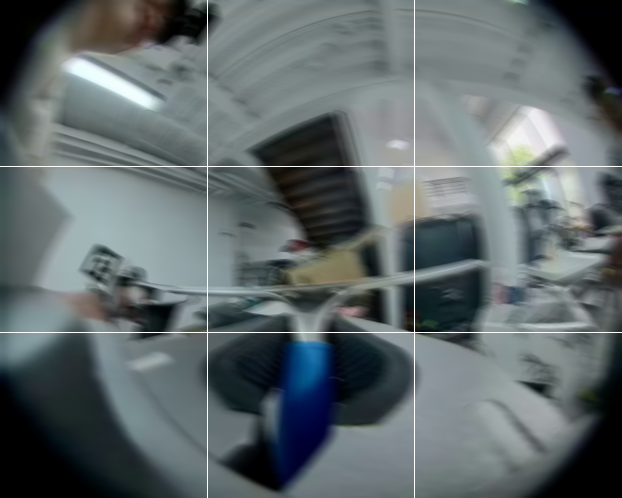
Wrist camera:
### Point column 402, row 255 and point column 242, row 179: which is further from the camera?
Point column 242, row 179

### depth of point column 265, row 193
Roughly 3.00 m

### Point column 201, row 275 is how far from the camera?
Roughly 2.25 m

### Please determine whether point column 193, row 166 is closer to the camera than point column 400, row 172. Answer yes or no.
Yes

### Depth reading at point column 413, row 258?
Roughly 1.02 m

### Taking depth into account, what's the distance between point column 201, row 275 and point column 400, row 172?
Roughly 7.22 m

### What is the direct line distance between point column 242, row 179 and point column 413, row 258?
Roughly 2.76 m

